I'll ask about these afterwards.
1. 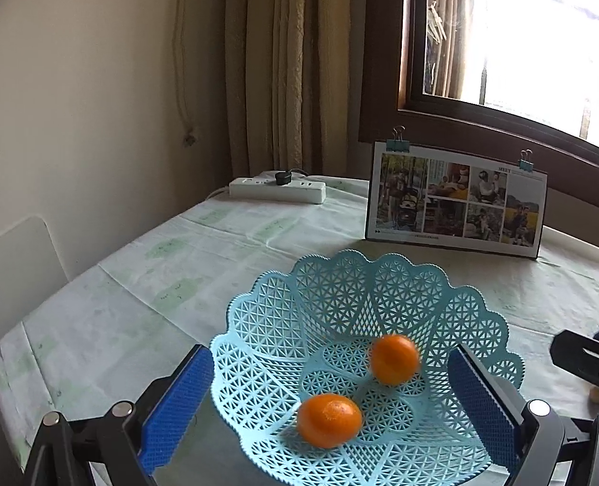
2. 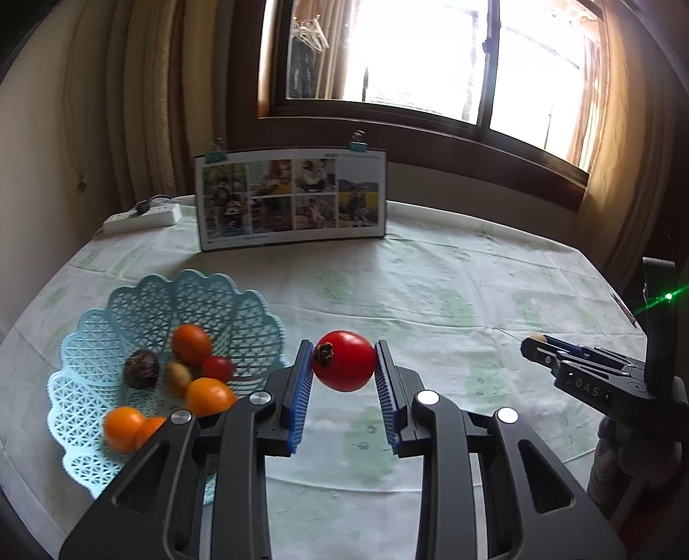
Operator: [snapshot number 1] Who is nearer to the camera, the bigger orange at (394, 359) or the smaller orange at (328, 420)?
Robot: The smaller orange
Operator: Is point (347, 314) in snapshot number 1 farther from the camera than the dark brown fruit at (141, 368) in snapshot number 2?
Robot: Yep
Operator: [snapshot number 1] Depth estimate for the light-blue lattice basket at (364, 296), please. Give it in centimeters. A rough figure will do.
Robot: 26 cm
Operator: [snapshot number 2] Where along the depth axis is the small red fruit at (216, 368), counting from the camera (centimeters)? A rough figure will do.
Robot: 18 cm
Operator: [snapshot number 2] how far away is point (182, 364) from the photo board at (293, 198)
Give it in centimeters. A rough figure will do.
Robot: 27 cm
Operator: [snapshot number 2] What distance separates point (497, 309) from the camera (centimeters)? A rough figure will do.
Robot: 30 cm
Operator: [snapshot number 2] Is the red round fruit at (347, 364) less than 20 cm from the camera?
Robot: Yep
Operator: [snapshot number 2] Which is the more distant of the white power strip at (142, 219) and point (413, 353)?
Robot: The white power strip at (142, 219)
